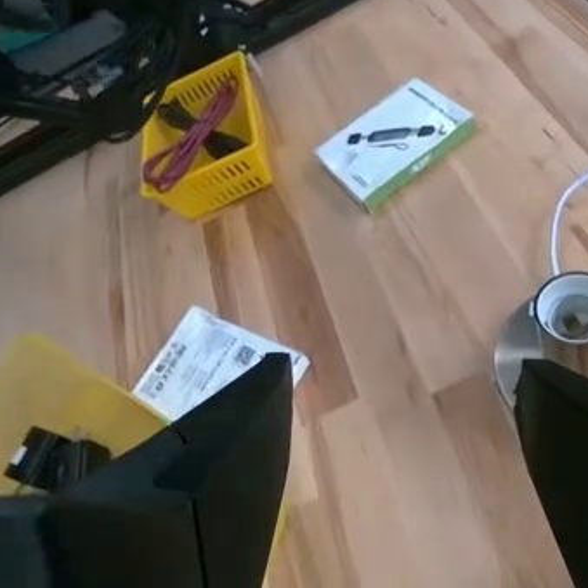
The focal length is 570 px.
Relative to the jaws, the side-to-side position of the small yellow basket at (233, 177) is 5 in to the left.
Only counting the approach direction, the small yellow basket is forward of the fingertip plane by 16 in.
